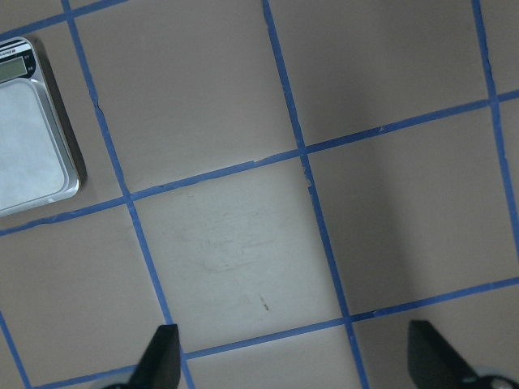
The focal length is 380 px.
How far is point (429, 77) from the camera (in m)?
0.459
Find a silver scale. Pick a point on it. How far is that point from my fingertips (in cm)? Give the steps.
Where the fingertips would meet: at (290, 330), depth ≈ 16.0 cm
Silver scale: at (28, 137), depth ≈ 45.8 cm
Ahead = object depth − fingertip depth = 45.8 − 16.0 = 29.8 cm
Right of the fingertips ≈ -29.7 cm
Down from the fingertips ≈ -12.9 cm
Total distance = √(ahead² + right² + down²) = √(29.8² + (-29.7)² + (-12.9)²) = 44.0 cm
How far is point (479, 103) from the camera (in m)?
0.461
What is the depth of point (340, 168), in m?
0.483
